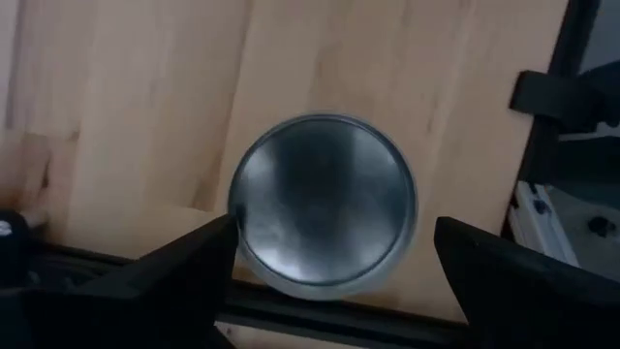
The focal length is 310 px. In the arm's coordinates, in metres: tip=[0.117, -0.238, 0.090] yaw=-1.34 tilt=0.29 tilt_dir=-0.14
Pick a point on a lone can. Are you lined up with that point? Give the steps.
Lone can: pixel (322, 202)
Spot straight below the gripper: (339, 230)
Offset right in the picture ≈ -0.007 m
Offset up in the picture ≈ 0.010 m
Picture right, in the arm's axes = (cos(yaw), sin(yaw)) = (cos(-1.34), sin(-1.34)) = (0.229, -0.973)
Picture up, in the arm's axes = (-sin(yaw), cos(yaw)) = (0.973, 0.229)
Move = offset right × picture right + offset up × picture up = -0.007 × (0.229, -0.973) + 0.010 × (0.973, 0.229) = (0.008, 0.009) m
Target = tip + move = (0.117, -0.238) + (0.008, 0.009) = (0.125, -0.229) m
Distance to move = √(0.008² + 0.009²) = 0.012 m
Lined up (within 0.02 m)? 0.012 < 0.02, so yes
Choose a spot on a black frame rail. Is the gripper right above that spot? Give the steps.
Black frame rail: pixel (320, 325)
Spot straight below the gripper: (339, 230)
Offset right in the picture ≈ 0.004 m
Offset up in the picture ≈ -0.086 m
Picture right, in the arm's axes = (cos(yaw), sin(yaw)) = (cos(-1.34), sin(-1.34)) = (0.229, -0.973)
Picture up, in the arm's axes = (-sin(yaw), cos(yaw)) = (0.973, 0.229)
Move = offset right × picture right + offset up × picture up = 0.004 × (0.229, -0.973) + (-0.086) × (0.973, 0.229) = (-0.083, -0.024) m
Target = tip + move = (0.117, -0.238) + (-0.083, -0.024) = (0.034, -0.262) m
Distance to move = √((-0.083)² + (-0.024)²) = 0.086 m
Lined up (within 0.02 m)? 0.086 ≥ 0.02, so no
